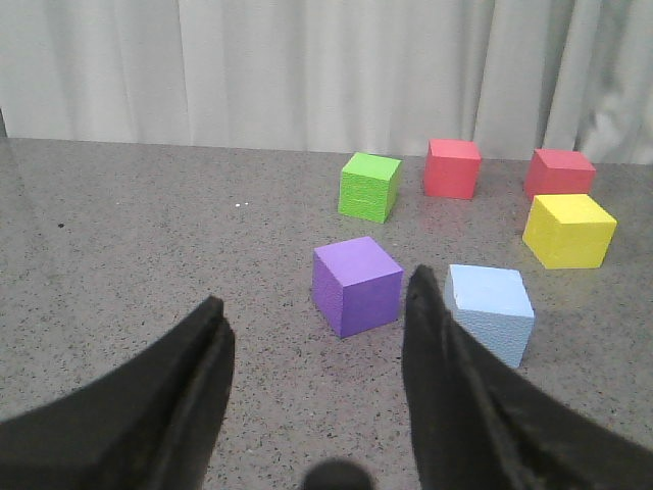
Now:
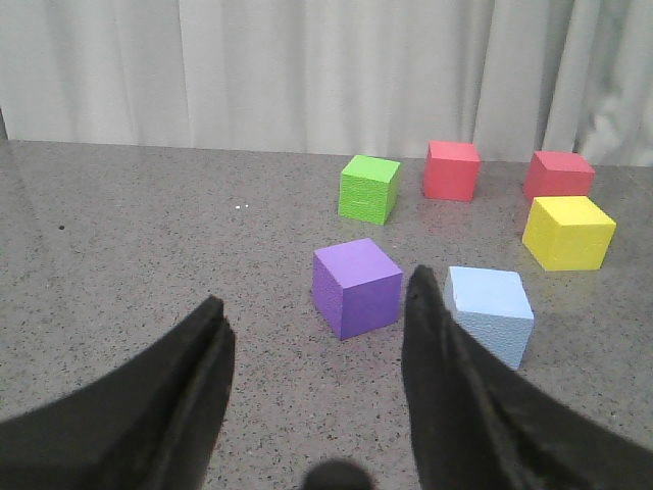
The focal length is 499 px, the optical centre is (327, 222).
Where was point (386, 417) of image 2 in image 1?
[386, 415]
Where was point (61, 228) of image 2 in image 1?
[61, 226]
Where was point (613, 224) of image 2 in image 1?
[614, 222]
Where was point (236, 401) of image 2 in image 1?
[236, 399]
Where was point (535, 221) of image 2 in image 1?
[535, 219]
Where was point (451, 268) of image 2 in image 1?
[451, 267]
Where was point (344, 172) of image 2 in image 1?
[344, 169]
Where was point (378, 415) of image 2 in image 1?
[378, 414]
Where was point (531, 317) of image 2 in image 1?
[531, 316]
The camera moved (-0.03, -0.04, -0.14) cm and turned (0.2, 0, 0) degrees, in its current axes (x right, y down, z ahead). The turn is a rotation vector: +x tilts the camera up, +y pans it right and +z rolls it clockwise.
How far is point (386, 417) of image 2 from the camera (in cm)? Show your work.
In image 1: (386, 415)
Lens distortion: small
Corrected for the turn = (386, 415) rotated by (-0.2, 0, 0) degrees = (386, 417)
Disparity in x = 386 - 386 = 0 px, too small to triangulate
Estimated depth ≈ 38.0 cm
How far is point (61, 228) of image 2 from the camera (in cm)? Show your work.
In image 1: (61, 226)
Lens distortion: small
Corrected for the turn = (61, 226) rotated by (-0.2, 0, 0) degrees = (61, 228)
Disparity in x = 61 - 61 = 0 px, too small to triangulate
Estimated depth ≈ 59.0 cm
